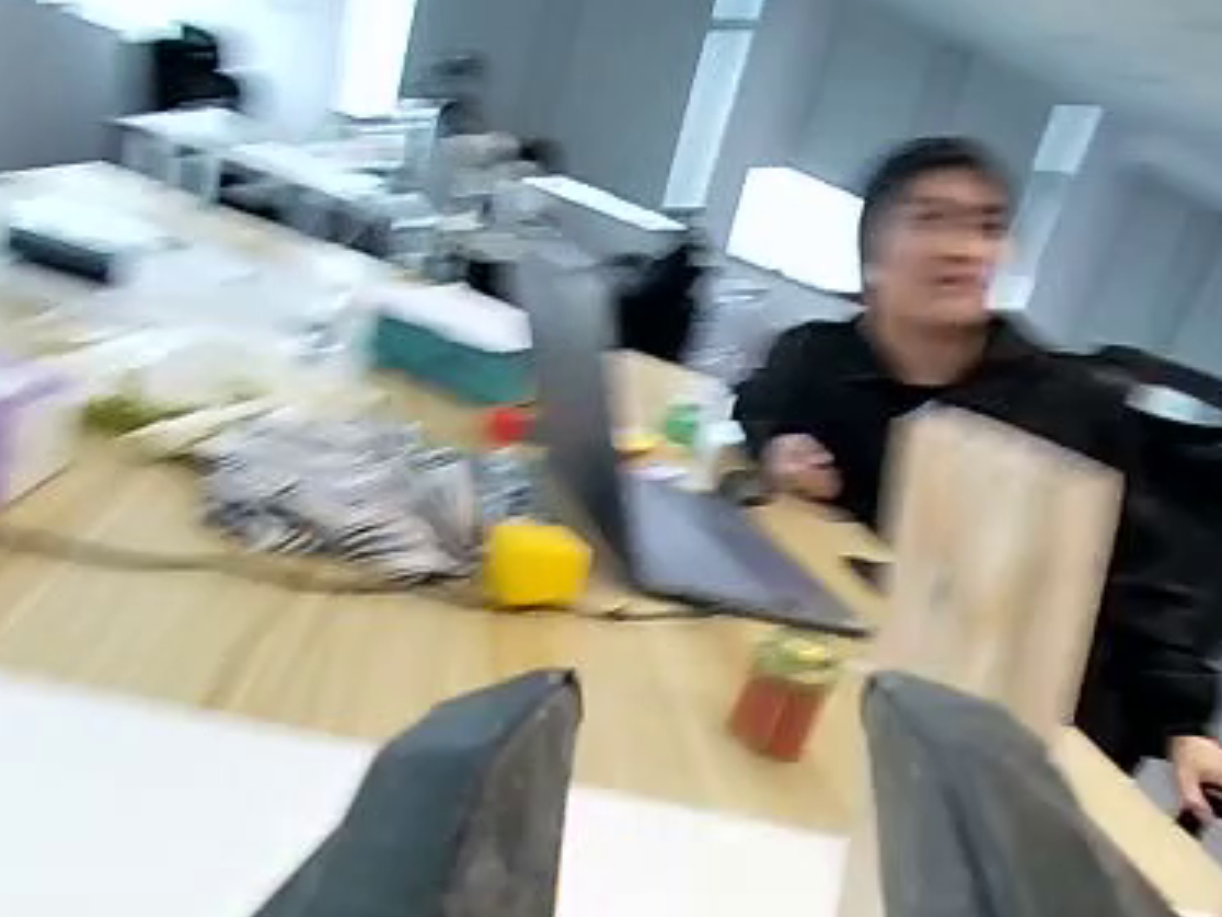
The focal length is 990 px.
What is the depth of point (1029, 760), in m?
0.08
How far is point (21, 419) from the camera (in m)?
0.54
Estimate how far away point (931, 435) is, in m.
0.16
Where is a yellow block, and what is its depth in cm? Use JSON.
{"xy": [540, 560], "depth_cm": 64.9}
